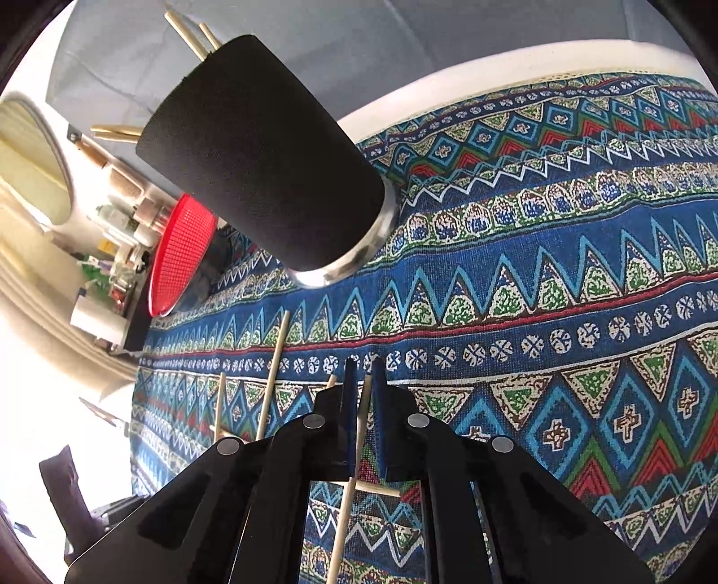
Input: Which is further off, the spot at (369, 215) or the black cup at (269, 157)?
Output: The spot at (369, 215)
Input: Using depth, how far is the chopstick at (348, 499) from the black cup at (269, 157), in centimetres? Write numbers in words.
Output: Eighteen centimetres
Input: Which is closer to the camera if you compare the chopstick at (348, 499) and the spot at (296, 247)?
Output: The chopstick at (348, 499)
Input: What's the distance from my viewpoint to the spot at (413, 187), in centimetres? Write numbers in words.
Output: Nineteen centimetres
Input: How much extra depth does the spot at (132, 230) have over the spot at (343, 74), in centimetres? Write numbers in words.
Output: Twenty-six centimetres
